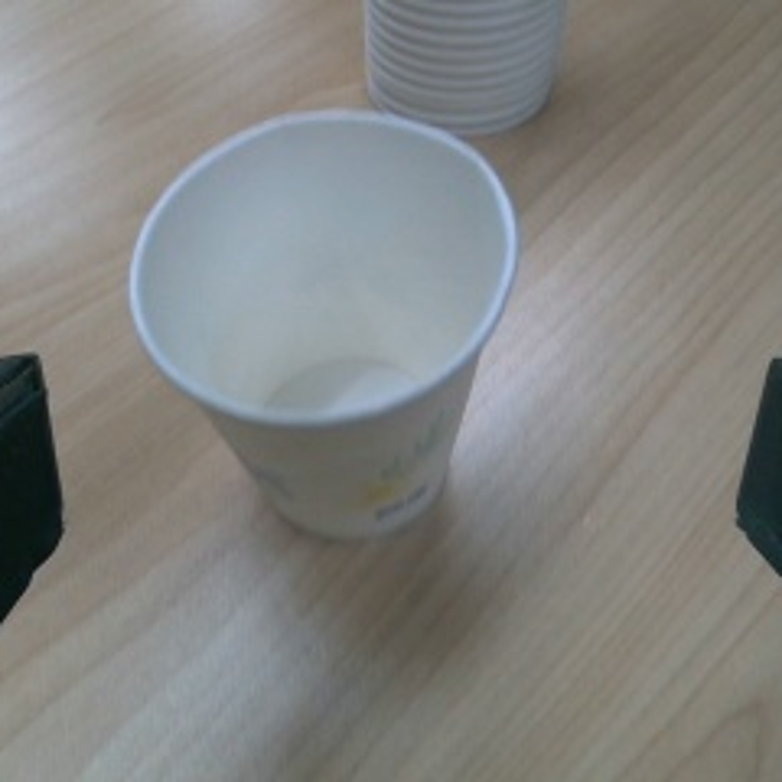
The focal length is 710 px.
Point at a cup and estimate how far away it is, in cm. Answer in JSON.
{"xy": [333, 320], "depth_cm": 19.5}
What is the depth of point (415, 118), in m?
0.26
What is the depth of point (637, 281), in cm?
22.0
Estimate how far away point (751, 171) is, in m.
0.24
